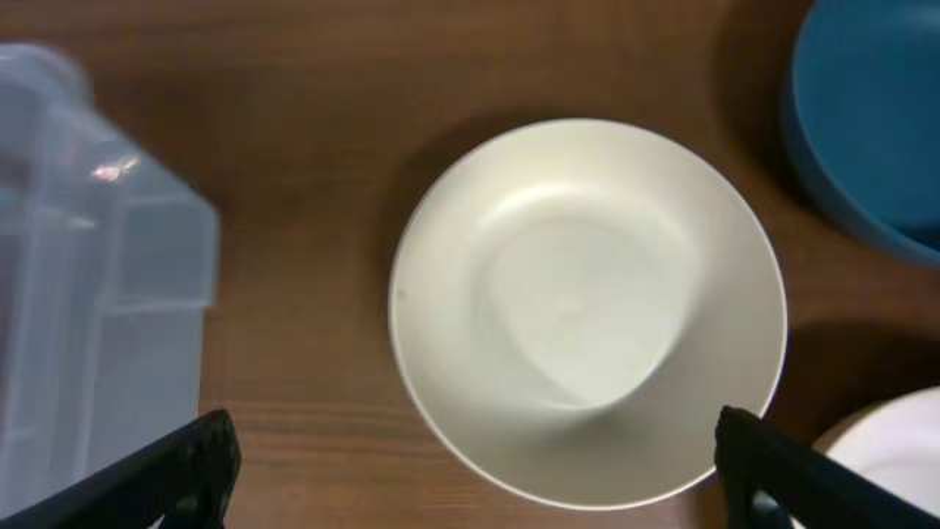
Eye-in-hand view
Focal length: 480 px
Query: Quick one: fingertip distance to the container near (x=109, y=229)?
Options: 21 cm | 32 cm | 48 cm
Result: 32 cm
Query: Tell me the sideways distance I'd have to cover to line up with the bowl near (x=589, y=307).
Options: left by 7 cm | right by 7 cm
Result: right by 7 cm
Query: How deep is the bowl near (x=589, y=307) relative to the fingertips, in the gripper's pointing direction?
Options: 18 cm | 12 cm
Result: 18 cm
